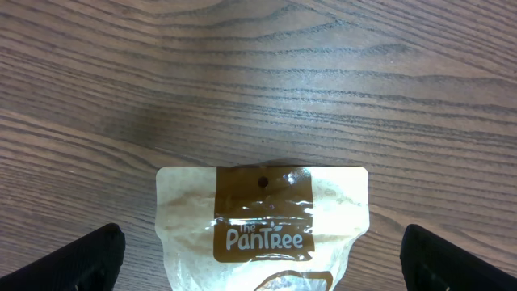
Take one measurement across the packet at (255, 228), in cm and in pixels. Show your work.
Real span ~ 16.6 cm
Endpoints: (155, 228), (367, 228)
Span in pixels = 367 - 155 = 212 px
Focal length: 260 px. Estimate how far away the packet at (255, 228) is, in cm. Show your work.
Distance = focal length * real span / span in pixels = 260 * 16.6 / 212 = 20.4 cm
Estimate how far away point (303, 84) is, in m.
0.18
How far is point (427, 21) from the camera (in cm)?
18.1
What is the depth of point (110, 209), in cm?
19.5
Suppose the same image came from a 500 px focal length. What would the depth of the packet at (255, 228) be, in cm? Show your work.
Distance = focal length * real span / span in pixels = 500 * 16.6 / 212 = 39.2 cm
